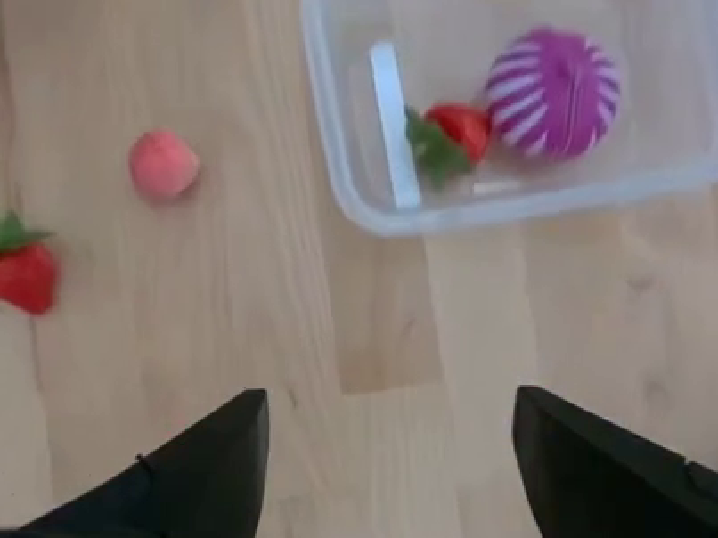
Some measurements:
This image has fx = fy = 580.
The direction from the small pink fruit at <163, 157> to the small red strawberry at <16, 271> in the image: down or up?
Down
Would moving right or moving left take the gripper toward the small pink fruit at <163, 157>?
Left
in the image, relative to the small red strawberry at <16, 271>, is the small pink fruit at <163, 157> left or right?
Right
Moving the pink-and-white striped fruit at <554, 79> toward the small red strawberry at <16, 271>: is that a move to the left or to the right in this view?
Left
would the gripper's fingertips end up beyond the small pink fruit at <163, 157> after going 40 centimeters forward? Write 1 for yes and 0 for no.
1
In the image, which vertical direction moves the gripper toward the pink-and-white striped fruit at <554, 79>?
Up
